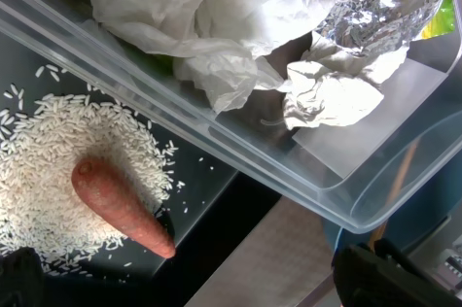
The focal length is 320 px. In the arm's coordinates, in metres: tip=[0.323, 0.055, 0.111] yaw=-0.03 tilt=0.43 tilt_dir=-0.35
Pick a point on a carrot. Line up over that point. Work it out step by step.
Carrot: pixel (103, 189)
Where the gripper would land: (104, 105)
Offset right in the image: about -0.011 m
Offset up in the image: about -0.038 m
Image right, in the arm's axes = (cos(yaw), sin(yaw)) = (cos(-0.03), sin(-0.03)) = (1.000, -0.030)
Image up, in the arm's axes = (-sin(yaw), cos(yaw)) = (0.030, 1.000)
Move = offset right * image right + offset up * image up = -0.011 * (1.000, -0.030) + (-0.038) * (0.030, 1.000) = (-0.012, -0.038) m
Goal = tip + move = (0.323, 0.055) + (-0.012, -0.038) = (0.311, 0.017) m
Distance to move = sqrt((-0.012)^2 + (-0.038)^2) = 0.040 m
Lined up already (within 0.02 m)? 0.040 >= 0.02, so no
